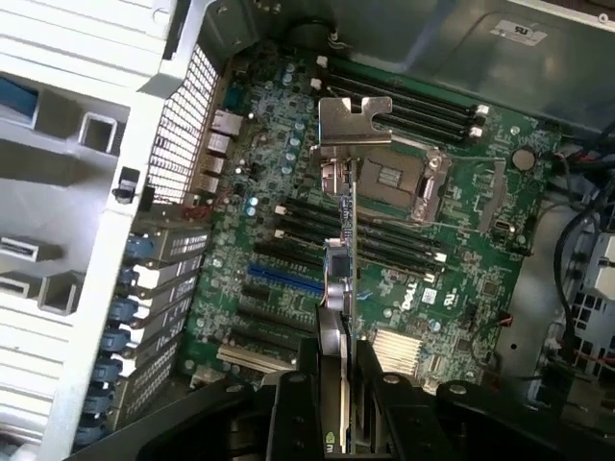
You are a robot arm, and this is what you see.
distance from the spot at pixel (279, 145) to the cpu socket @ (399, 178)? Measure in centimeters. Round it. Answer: About 11 cm
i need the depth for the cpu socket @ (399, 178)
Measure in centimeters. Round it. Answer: About 34 cm
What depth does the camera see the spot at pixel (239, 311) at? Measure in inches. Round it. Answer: About 14 in
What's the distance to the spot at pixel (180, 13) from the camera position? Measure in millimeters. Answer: About 210 mm
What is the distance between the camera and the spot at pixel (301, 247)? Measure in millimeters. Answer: About 347 mm
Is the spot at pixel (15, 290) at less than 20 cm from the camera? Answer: No
